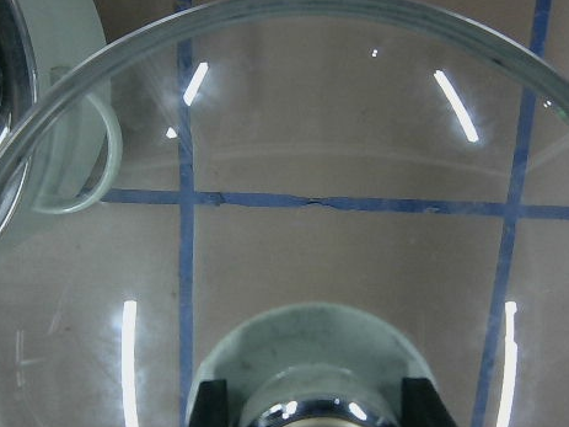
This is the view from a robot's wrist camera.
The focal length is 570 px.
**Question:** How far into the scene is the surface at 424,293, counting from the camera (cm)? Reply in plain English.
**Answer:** It's 43.4 cm away.

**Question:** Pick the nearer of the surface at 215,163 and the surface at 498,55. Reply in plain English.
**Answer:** The surface at 498,55, it seems.

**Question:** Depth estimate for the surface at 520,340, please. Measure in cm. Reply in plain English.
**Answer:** The surface at 520,340 sits about 44.3 cm away.

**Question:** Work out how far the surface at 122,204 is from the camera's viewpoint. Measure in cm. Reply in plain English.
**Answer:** Maybe 40.6 cm.

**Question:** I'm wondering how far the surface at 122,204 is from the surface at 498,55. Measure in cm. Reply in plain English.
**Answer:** My estimate is 29.5 cm.

